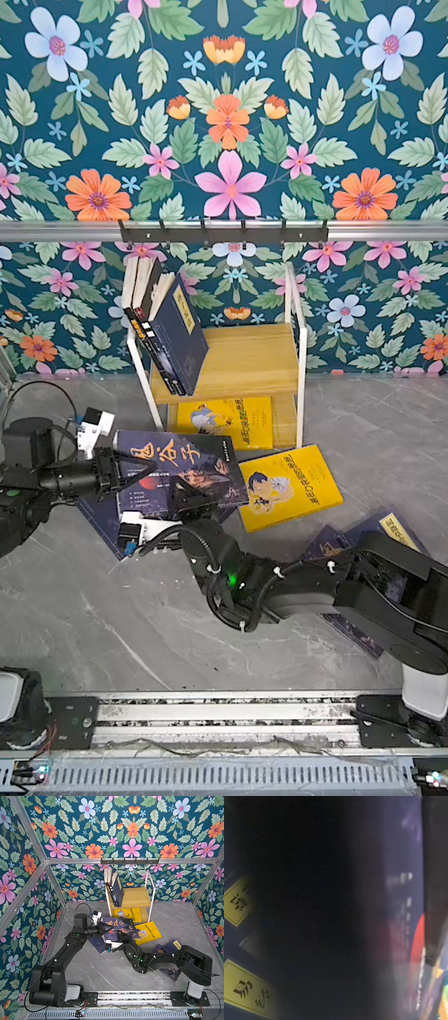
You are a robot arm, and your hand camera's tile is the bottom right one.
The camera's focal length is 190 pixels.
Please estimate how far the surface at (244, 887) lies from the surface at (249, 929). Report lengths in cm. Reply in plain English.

Measured point to point, the surface at (244, 887) and the surface at (249, 929) are 5 cm apart.

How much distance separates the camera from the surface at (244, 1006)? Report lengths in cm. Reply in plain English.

In this image, the depth of the surface at (244, 1006) is roughly 22 cm.

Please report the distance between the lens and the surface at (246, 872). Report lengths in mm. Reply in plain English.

The range from the camera to the surface at (246, 872) is 272 mm.

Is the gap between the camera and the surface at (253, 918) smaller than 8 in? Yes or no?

no

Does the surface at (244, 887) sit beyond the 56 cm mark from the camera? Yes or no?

no

